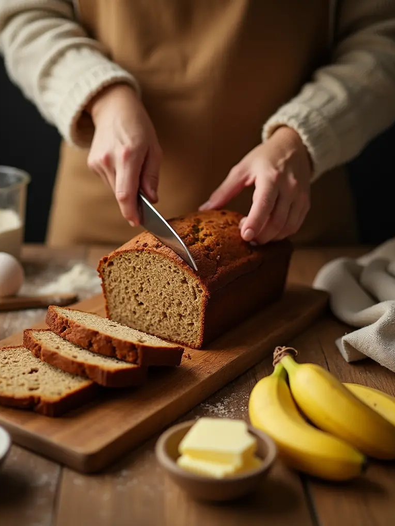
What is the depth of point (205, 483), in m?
0.68
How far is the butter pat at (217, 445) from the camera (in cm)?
67.9
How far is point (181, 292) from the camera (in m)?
0.92
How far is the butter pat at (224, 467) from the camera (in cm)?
67.8
